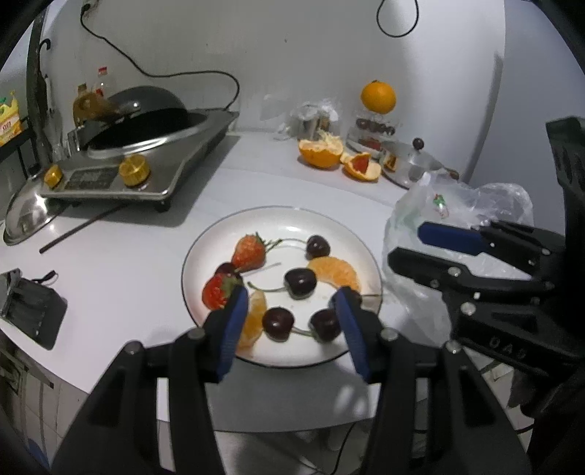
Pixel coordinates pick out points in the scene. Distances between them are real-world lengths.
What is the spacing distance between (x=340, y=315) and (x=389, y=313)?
12.4cm

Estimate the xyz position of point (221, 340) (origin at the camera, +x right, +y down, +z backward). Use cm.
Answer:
(-2.7, 4.1, -7.8)

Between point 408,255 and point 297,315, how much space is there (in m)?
0.108

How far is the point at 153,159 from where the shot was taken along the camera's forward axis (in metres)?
0.247

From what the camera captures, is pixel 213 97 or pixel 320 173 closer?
pixel 320 173

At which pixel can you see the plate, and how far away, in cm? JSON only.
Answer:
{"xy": [293, 216], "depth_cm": 26.2}

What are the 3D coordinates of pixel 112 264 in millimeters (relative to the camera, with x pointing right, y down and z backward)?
(-215, 34, -206)

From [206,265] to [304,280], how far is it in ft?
0.314

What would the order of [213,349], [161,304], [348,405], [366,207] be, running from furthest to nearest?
[366,207] → [161,304] → [348,405] → [213,349]

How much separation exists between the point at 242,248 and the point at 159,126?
0.317 metres

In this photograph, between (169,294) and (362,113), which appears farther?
(362,113)

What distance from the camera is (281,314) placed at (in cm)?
16.3

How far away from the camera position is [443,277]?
0.095m

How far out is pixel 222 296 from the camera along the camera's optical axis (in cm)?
15.3

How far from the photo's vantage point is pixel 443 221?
12.57 inches

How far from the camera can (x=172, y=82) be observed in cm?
48.1

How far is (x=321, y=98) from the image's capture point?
0.574 metres

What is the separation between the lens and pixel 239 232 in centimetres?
24.4
